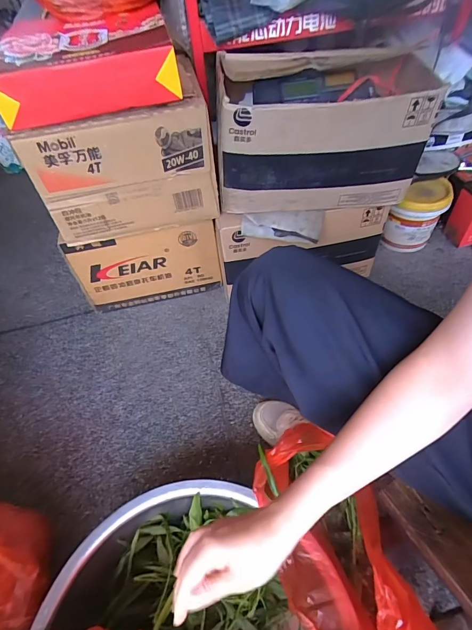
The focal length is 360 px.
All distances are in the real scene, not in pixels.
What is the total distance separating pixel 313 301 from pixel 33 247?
3.613 feet

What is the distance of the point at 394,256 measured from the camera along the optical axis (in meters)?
1.03

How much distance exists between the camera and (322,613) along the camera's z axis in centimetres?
44.8

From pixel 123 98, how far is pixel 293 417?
0.64 metres

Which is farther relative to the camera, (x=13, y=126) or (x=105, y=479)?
(x=105, y=479)

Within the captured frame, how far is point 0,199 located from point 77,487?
1137 mm

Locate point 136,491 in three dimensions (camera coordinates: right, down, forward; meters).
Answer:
(-0.191, 0.339, 0.686)

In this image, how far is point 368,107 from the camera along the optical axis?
1.954ft

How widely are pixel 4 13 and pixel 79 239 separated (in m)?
0.56

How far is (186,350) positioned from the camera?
0.89 m

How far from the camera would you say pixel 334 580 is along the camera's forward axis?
47.5 centimetres

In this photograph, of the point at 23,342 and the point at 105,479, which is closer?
the point at 105,479

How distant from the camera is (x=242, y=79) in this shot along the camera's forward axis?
694 mm

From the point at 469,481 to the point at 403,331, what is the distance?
0.610 ft

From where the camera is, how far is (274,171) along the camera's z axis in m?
0.70

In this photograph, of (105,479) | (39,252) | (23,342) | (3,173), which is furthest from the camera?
(3,173)

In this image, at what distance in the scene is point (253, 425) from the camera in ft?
2.45

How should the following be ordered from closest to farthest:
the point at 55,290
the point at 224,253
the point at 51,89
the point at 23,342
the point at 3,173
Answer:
the point at 51,89, the point at 224,253, the point at 23,342, the point at 55,290, the point at 3,173

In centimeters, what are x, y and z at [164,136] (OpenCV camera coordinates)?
(-13.1, -32.6, 65.2)

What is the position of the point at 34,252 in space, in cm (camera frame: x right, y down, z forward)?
(-65.3, -20.1, 115.7)

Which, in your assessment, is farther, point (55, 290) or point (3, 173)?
point (3, 173)

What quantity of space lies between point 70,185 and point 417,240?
2.903ft

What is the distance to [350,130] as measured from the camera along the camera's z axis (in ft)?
2.05
